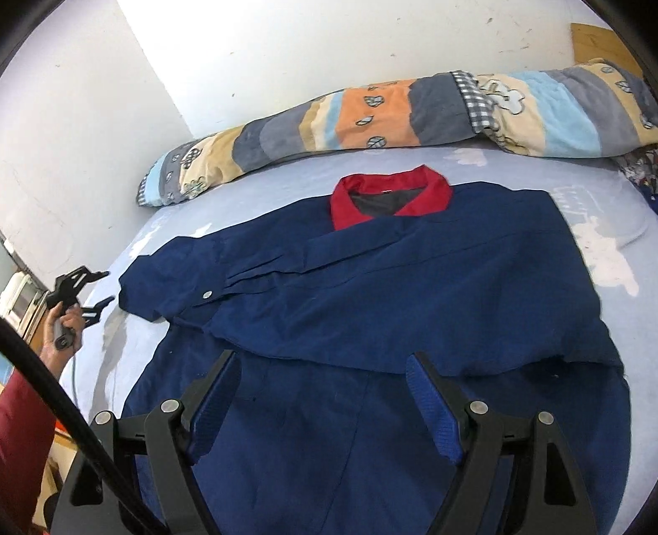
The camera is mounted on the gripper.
real distance the red collar located at (435,194) to the jacket located at (369,298) = 6.6 inches.
shallower of the red collar located at (435,194) and the spot at pixel (329,89) = The red collar located at (435,194).
nearer to lens (the jacket located at (369,298) / the small metal snap located at (207,294)) = The jacket.
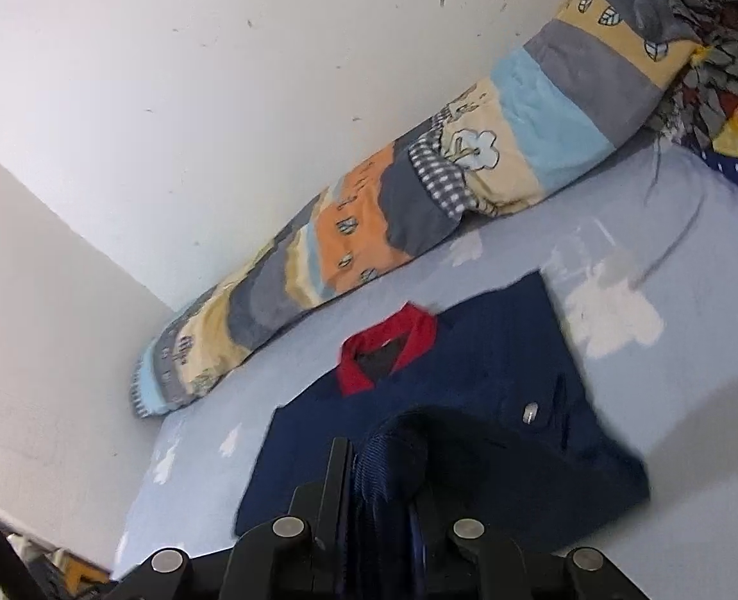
real distance the patchwork bolster located at (377,214) to the spot at pixel (323,460) = 17.3 inches.
shallower of the spot at pixel (323,460) and the spot at pixel (67,374) = The spot at pixel (323,460).
nearer to lens (the patchwork bolster located at (377,214) / the spot at pixel (157,411)) = The patchwork bolster located at (377,214).
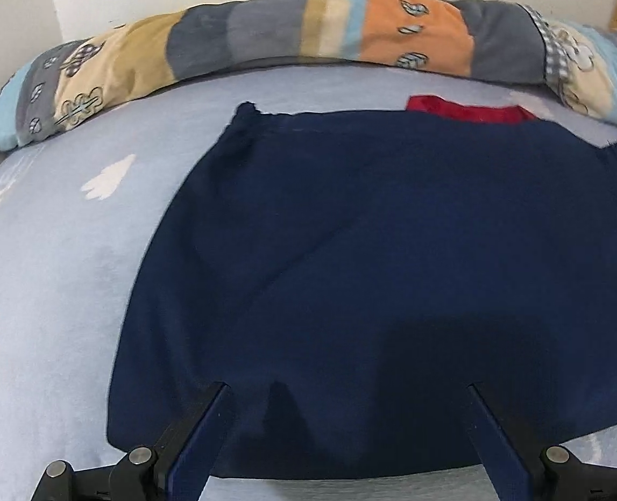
real distance the spot at pixel (439,443) to the navy garment located at (423,281) = 3.4 inches.
shallower of the navy garment located at (423,281) and the long patchwork bolster located at (330,38) = The navy garment.
nearer to lens (the spot at pixel (439,443) / the spot at pixel (328,58)) = The spot at pixel (439,443).
